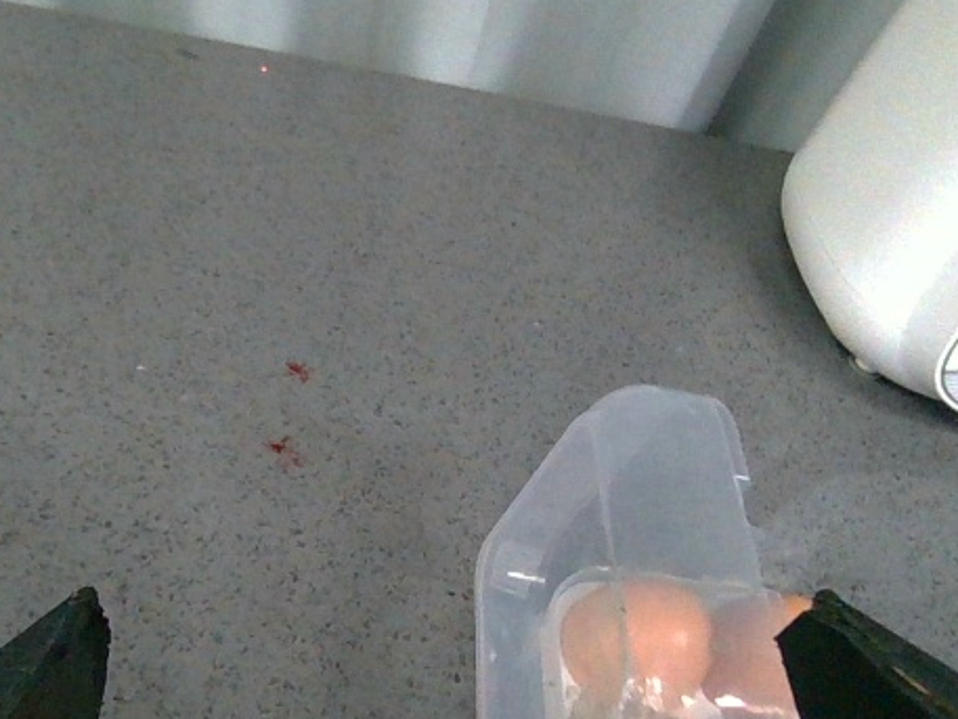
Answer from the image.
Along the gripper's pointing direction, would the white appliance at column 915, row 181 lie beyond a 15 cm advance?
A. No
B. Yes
B
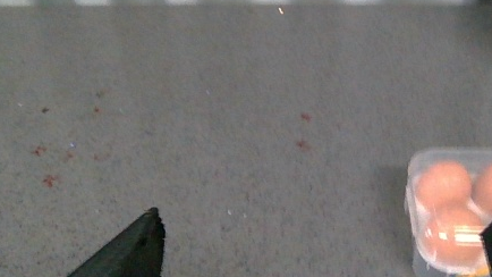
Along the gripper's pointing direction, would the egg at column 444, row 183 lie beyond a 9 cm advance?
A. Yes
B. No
A
